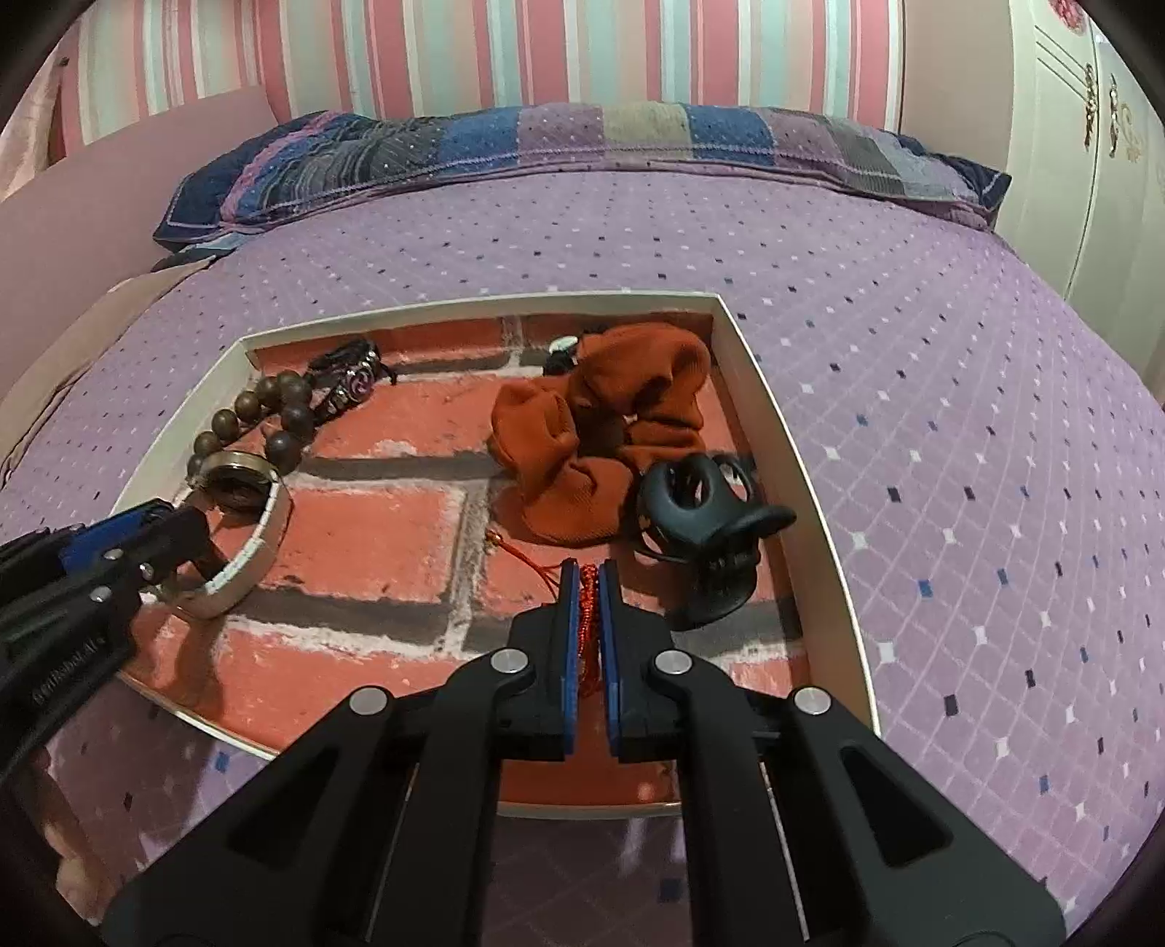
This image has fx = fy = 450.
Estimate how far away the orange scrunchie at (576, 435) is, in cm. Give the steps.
True size ≈ 7.9 cm
Edge pixels: (518, 483), (708, 371)
Size in the image = √((708 − 518)² + (483 − 371)²) = 221 px
Distance = focal length × true size ÷ size in the image = 450 × 7.9 ÷ 221 = 16.1 cm
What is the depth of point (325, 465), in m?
0.20
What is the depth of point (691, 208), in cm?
50.5
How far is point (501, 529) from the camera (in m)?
0.17
